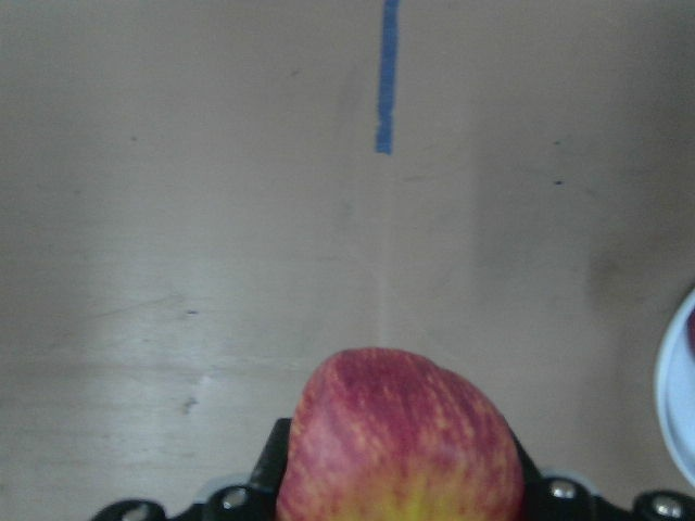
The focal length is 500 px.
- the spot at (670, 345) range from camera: 0.309m
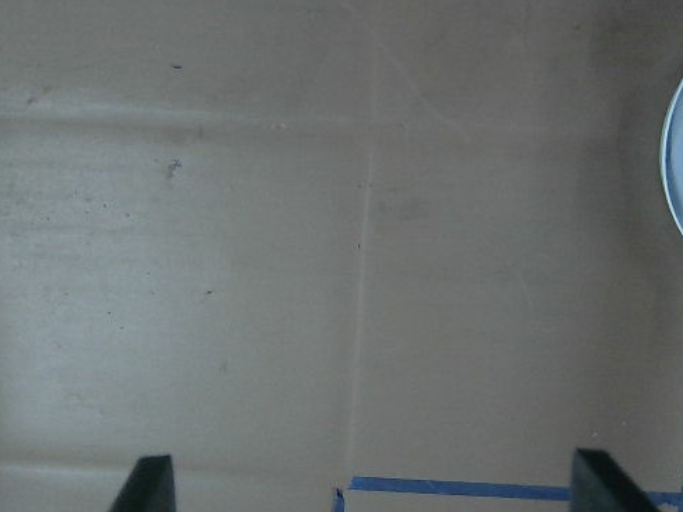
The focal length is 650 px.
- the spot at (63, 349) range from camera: 0.422m
